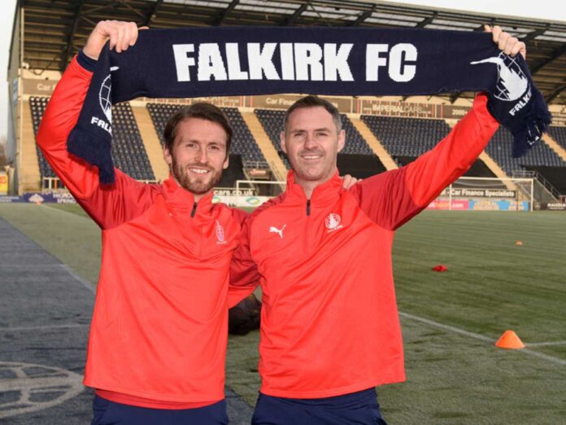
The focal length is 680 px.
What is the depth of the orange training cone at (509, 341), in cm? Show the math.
Edge pixels: (494, 343), (525, 346)
Actual size ≈ 26.9 cm
Size in pixels = √((525 - 494)² + (346 - 343)²) = 31 px
Depth = focal length × actual size / size in pixels = 680 × 26.9 / 31 = 590.1 cm
